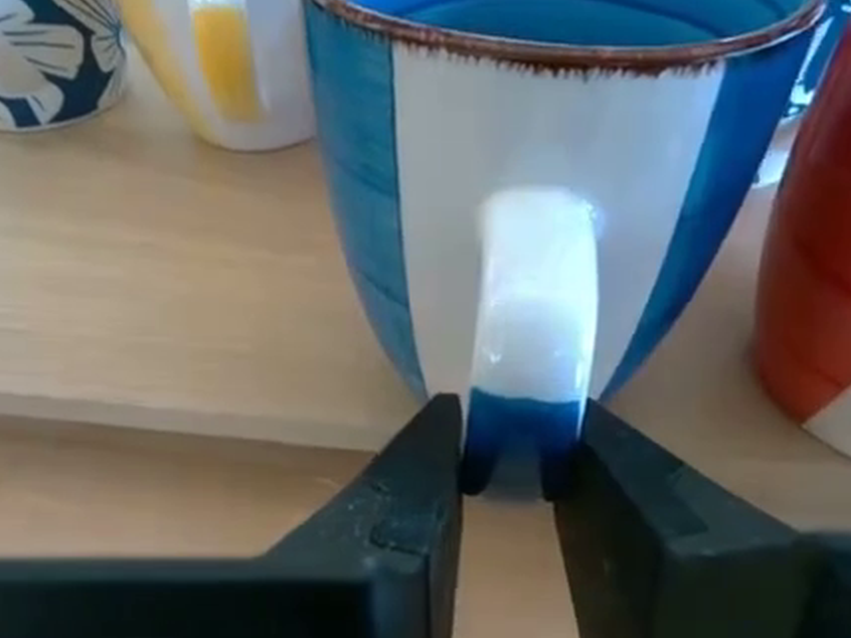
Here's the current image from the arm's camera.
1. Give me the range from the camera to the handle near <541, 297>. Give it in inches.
Roughly 3.3 in
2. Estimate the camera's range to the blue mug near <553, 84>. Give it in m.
Roughly 0.083 m
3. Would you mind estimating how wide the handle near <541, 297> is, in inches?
Roughly 0.6 in
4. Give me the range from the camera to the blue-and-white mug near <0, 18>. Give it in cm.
Roughly 21.2 cm
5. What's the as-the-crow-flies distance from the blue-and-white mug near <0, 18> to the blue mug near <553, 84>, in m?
Roughly 0.215 m
